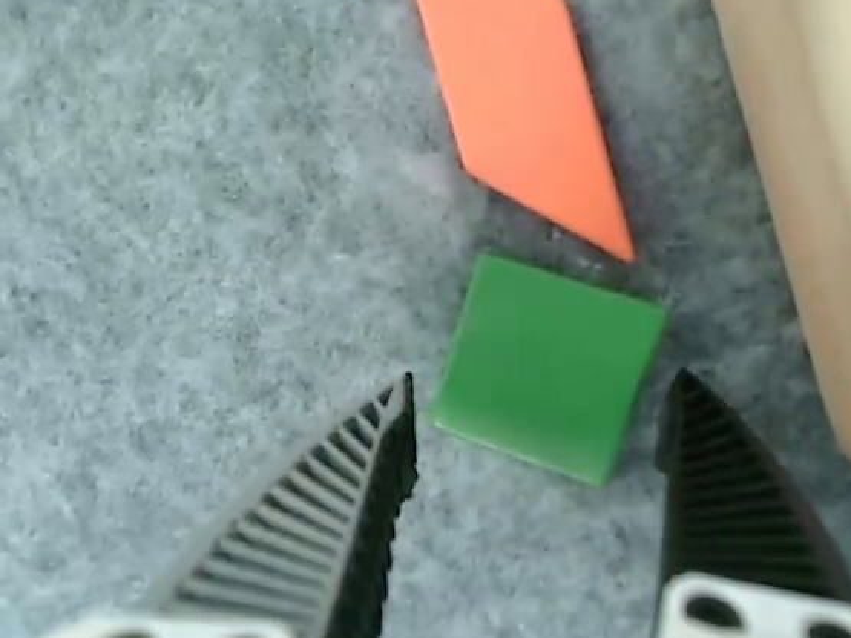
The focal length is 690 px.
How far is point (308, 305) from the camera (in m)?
0.144
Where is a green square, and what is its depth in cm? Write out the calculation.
Position in the image: (552, 368)
Endpoints: (452, 340), (637, 398)
Apparent size = √((637 - 452)² + (398 - 340)²) = 194 px
True size ≈ 3.5 cm
Distance from the camera = focal length × true size / apparent size = 690 × 3.5 / 194 = 12.4 cm
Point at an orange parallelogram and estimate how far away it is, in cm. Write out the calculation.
Position in the image: (517, 83)
Endpoints: (450, 117), (588, 79)
Apparent size = √((588 - 450)² + (117 - 79)²) = 143 px
True size ≈ 2.5 cm
Distance from the camera = focal length × true size / apparent size = 690 × 2.5 / 143 = 12.1 cm
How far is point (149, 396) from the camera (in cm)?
15.3
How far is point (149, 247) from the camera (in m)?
0.148
